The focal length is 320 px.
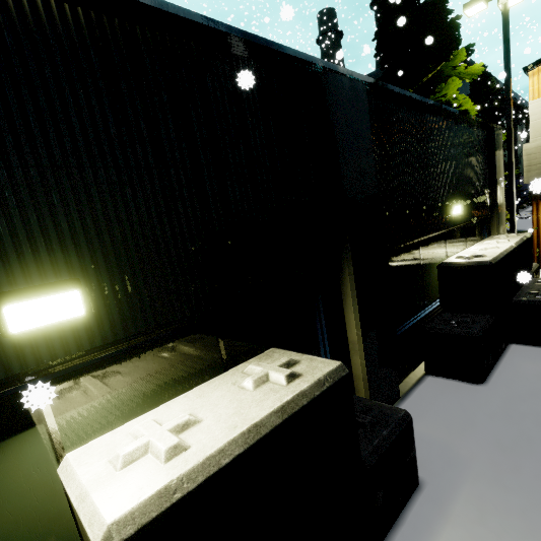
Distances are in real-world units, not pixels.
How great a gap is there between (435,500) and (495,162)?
31.9ft

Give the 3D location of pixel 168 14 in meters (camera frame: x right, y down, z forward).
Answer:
(-0.79, -2.01, 2.76)

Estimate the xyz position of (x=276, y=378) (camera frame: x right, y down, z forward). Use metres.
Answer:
(0.05, 0.87, 2.55)

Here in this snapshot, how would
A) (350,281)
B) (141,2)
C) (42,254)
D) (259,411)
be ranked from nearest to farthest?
(259,411) → (42,254) → (141,2) → (350,281)

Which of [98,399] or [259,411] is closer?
[259,411]

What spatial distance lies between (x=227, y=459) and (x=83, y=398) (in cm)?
139

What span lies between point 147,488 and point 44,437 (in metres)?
1.24

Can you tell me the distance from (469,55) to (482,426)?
49.3 feet

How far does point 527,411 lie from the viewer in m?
4.35

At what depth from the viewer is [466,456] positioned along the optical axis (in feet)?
12.4

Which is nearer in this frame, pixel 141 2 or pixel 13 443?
pixel 13 443

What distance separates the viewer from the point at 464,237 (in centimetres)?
856

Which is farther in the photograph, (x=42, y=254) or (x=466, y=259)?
(x=466, y=259)

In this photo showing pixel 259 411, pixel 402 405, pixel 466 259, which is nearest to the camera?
pixel 259 411

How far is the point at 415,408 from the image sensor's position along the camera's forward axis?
16.2ft

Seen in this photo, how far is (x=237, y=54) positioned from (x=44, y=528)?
4.41 meters

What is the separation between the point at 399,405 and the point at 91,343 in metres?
4.63

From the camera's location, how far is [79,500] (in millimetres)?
1701

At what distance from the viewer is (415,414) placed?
477 centimetres

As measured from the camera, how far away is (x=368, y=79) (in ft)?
15.4

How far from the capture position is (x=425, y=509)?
319cm

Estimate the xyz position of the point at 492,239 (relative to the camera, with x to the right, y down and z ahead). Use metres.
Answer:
(5.81, -0.79, 8.26)

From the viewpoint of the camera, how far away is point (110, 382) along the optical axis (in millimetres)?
2659
